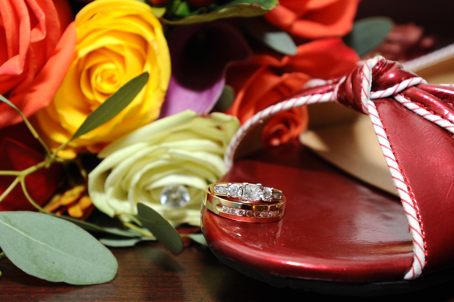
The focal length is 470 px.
> For the stacked wedding ring set located at 245,201 and the orange rose located at 285,83, whose distance to the camera is larger?
The orange rose
> So how far away from us is the spot at 208,95 in this picture?
Approx. 6.3in
> Distance of the spot at 134,21 from the lens?
Approx. 5.6in
> quick q: the spot at 136,164 under 4in from the cam?
No
> How much distance separates the camera from the spot at 124,59?
Approx. 5.7in
> What's the spatial distance between the orange rose located at 285,83 and the stacked wedding ring set located at 245,201?
Approx. 3.0in
